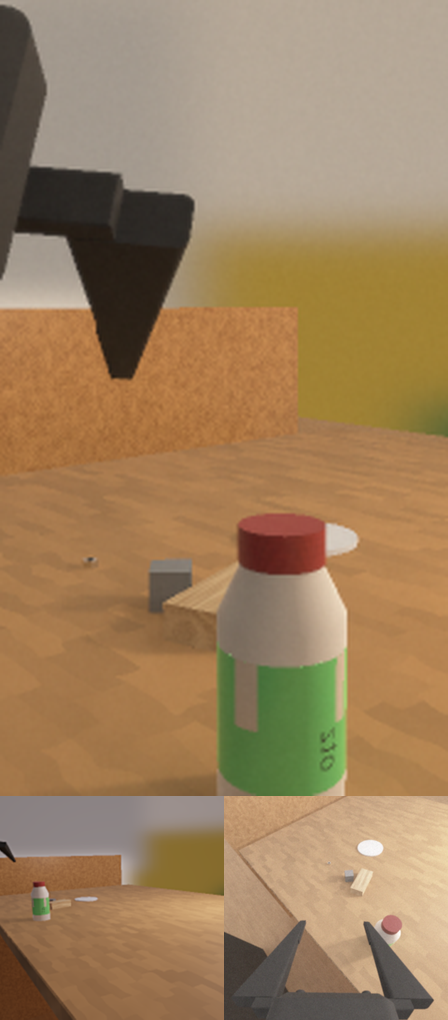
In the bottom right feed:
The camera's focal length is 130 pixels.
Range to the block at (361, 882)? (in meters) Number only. 0.363
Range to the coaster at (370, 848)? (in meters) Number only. 0.460
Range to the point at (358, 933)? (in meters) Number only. 0.311
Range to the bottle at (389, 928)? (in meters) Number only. 0.206
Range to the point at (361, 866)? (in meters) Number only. 0.424
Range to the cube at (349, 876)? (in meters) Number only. 0.373
